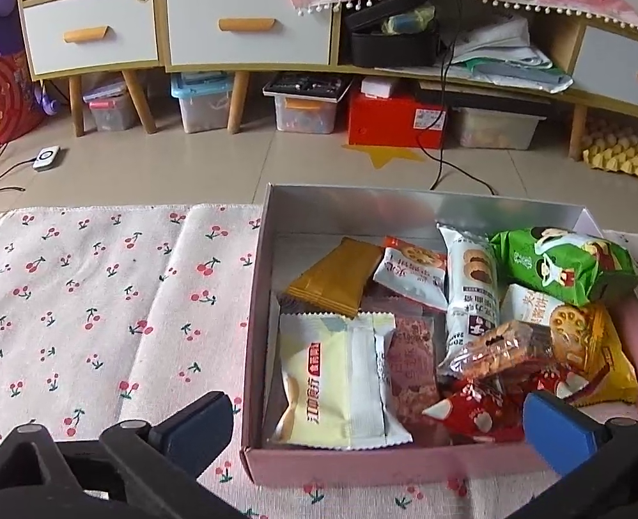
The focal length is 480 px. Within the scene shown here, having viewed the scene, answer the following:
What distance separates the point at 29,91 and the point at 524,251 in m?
1.331

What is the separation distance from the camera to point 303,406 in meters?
0.205

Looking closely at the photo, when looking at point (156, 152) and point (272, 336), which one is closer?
point (272, 336)

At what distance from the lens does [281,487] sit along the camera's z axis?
217 mm

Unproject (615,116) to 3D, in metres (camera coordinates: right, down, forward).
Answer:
(0.886, -0.452, 1.199)

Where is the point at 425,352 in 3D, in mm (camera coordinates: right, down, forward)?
(56, 50, 245)

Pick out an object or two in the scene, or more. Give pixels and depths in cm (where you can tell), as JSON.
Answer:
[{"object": "cream pack", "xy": [331, 388], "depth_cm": 21.4}, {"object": "cherry-print cloth", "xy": [62, 311], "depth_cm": 29.9}, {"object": "red pack", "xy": [478, 407], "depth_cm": 20.2}, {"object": "yellow pack", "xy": [615, 368]}, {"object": "pink box", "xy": [446, 464], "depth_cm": 20.0}, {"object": "green bag", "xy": [564, 263], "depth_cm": 25.8}]

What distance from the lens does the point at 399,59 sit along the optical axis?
92.4 centimetres

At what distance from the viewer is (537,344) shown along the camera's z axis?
0.209 m

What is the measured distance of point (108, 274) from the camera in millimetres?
325

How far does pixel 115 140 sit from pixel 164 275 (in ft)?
3.067

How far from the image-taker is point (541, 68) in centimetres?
89.5

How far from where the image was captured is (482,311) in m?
0.260

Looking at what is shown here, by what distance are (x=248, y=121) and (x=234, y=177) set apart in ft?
0.739

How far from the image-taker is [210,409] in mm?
119

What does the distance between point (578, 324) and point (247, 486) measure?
213 millimetres

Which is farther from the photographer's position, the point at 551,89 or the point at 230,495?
the point at 551,89

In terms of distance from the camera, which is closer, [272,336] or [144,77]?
[272,336]
